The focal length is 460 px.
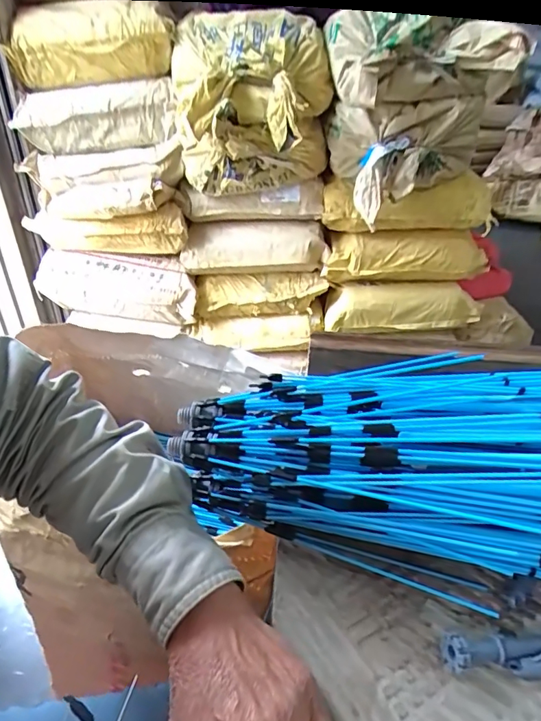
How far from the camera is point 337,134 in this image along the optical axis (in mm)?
1114

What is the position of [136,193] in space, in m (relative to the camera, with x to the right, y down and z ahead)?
(-0.337, -0.415, 1.170)

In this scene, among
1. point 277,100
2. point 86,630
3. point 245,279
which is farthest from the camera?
point 245,279

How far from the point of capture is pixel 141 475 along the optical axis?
30.8cm

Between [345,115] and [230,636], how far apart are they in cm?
109.9

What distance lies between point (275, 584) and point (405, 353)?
0.21 m

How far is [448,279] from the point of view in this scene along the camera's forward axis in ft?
4.29

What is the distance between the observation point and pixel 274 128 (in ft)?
3.52

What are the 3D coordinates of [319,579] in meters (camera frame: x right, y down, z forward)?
(0.034, 0.153, 0.316)

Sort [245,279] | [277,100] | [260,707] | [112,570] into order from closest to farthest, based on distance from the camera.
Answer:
[260,707]
[112,570]
[277,100]
[245,279]

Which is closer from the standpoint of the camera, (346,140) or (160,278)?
(346,140)

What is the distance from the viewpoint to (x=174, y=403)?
2.403 ft

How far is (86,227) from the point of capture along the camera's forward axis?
4.141 feet

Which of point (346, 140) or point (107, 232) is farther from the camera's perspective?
point (107, 232)

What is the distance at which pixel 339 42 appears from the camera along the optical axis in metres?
1.09

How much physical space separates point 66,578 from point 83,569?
0.04m

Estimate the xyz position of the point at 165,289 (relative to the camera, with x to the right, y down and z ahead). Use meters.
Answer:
(-0.299, -0.200, 1.317)

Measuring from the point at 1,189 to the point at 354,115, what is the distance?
2.947 ft

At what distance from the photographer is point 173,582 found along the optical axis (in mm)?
263

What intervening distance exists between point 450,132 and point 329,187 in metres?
0.30

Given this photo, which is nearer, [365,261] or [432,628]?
[432,628]

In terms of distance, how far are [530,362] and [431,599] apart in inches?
8.02

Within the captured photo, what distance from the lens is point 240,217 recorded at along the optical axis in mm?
1243
